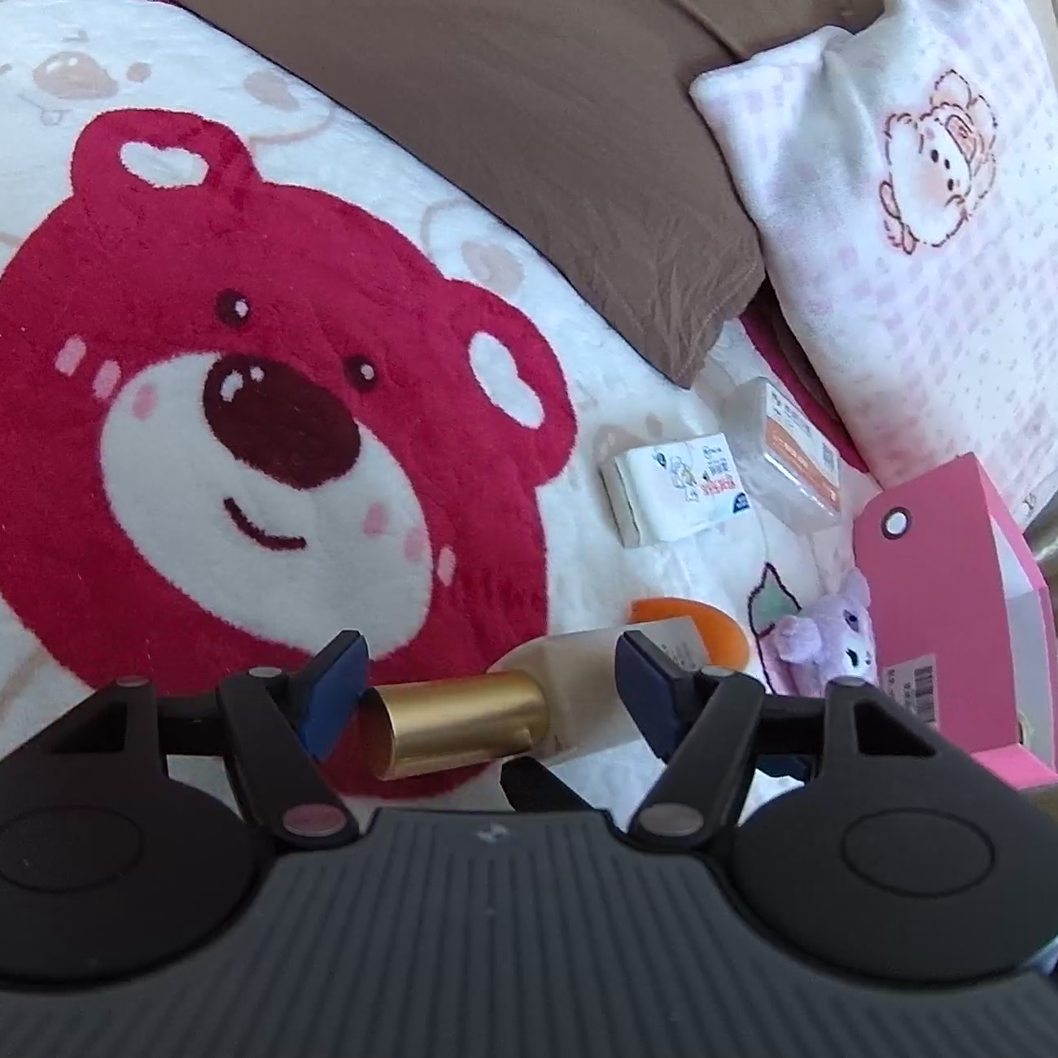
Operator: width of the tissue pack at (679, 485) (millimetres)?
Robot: 43 mm
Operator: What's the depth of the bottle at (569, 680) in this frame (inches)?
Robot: 5.8 in
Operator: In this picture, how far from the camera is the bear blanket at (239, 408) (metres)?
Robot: 0.178 m
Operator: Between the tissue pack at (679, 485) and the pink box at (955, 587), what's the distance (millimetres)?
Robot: 221 mm
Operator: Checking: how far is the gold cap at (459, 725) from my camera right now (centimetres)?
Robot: 13.3 cm
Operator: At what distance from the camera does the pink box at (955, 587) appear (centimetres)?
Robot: 29.8 cm
